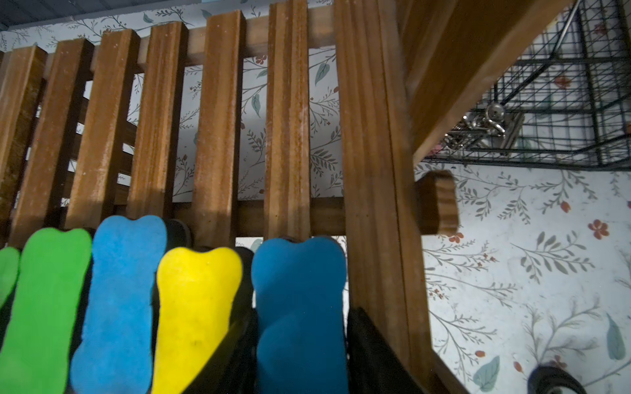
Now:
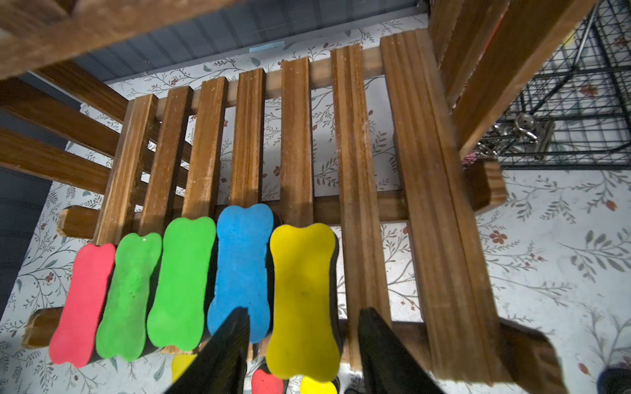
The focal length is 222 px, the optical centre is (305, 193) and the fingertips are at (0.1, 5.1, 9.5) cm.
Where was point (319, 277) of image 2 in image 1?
[217, 322]
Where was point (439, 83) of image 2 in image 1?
[398, 62]
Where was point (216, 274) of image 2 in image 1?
[86, 310]
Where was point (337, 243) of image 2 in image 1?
[245, 275]
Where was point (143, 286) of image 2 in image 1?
out of view
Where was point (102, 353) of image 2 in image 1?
out of view
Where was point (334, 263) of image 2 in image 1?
[243, 300]
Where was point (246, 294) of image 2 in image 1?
[124, 340]
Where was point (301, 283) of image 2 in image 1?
[193, 330]
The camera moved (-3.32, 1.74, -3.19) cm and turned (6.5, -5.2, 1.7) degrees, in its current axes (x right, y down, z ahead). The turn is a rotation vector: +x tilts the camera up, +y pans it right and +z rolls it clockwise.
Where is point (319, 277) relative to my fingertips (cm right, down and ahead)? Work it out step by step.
In image 1: (217, 322)
Lens distortion: small
Corrected for the turn = (217, 322) rotated by (-6.5, 5.2, -1.7) degrees = (238, 356)
Disparity in x = 238 − 319 = -81 px
Pixels from centre = 238 − 305 = -67 px
Depth = (focal length × move right − pixels from centre × move ahead) / disparity = (222 × (-3.32) − (-67) × (-3.19)) / (-81) = (-737.04 − 213.73) / (-81) = -950.77 / (-81) = 11.7 cm
Right of the camera ≈ 0.8 cm
Down from the camera ≈ 4.2 cm
Offset = (right, down, depth) − fingertips = (0.8, 4.2, 11.7) − (0.1, 5.1, 9.5) = (0.7, -0.9, 2.2) cm
Is that point where the fingertips would close? no
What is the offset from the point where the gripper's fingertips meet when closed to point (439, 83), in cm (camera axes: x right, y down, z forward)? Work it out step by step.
In image 1: (398, 62)
Lens distortion: small
Corrected for the turn = (398, 62) rotated by (-6.5, 5.2, -1.7) degrees = (413, 87)
Disparity in x = 413 − 439 = -26 px
Pixels from centre = 413 − 305 = 108 px
Depth = (focal length × move right − pixels from centre × move ahead) / disparity = (222 × (-3.32) − 108 × (-3.19)) / (-26) = (-737.04 − (-344.52)) / (-26) = -392.52 / (-26) = 15.1 cm
Right of the camera ≈ 9.2 cm
Down from the camera ≈ -7.0 cm
Offset = (right, down, depth) − fingertips = (9.2, -7.0, 15.1) − (0.1, 5.1, 9.5) = (9.1, -12.1, 5.6) cm
Is that point where the fingertips would close? no
